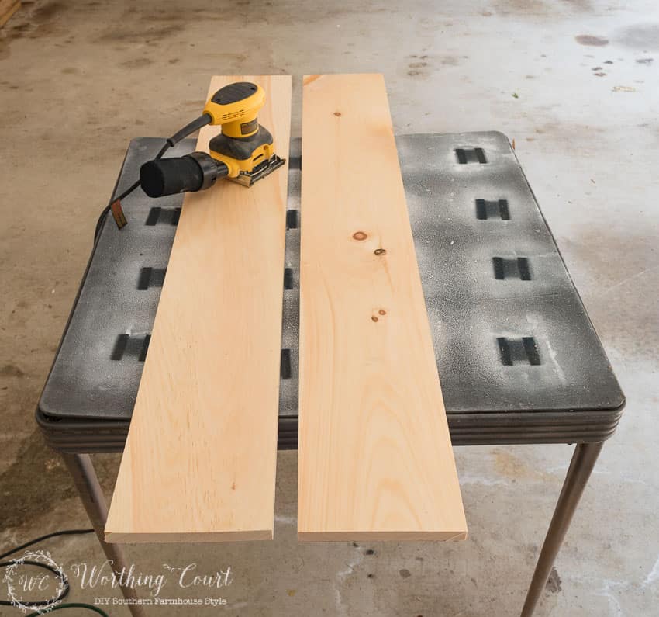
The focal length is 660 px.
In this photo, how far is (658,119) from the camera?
2.79 m

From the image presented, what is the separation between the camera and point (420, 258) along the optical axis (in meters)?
1.17

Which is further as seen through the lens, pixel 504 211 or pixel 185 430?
pixel 504 211

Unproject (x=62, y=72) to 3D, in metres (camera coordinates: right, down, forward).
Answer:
(-1.30, -1.14, 3.18)

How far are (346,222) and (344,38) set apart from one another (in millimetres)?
2648

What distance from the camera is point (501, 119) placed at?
281cm

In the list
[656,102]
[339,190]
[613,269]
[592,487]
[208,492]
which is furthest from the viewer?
[656,102]

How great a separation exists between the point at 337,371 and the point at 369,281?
21 centimetres

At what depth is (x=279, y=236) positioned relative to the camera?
115cm

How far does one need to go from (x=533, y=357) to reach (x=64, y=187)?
6.60 feet

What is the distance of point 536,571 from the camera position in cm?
118

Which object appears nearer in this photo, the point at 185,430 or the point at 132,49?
the point at 185,430

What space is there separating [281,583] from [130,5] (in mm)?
3638

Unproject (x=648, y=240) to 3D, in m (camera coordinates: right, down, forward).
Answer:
(1.06, -0.23, 2.19)

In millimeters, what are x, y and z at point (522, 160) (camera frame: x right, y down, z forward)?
(755, -578, 2562)

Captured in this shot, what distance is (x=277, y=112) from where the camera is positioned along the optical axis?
150cm

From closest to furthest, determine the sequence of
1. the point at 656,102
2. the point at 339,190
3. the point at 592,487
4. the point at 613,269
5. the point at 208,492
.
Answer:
the point at 208,492, the point at 339,190, the point at 592,487, the point at 613,269, the point at 656,102

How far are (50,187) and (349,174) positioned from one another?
5.14ft

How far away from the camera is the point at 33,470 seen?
156 centimetres

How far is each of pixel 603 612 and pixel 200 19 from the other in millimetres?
3527

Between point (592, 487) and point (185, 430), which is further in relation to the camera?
point (592, 487)

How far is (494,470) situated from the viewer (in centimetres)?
157

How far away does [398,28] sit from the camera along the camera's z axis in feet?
11.8
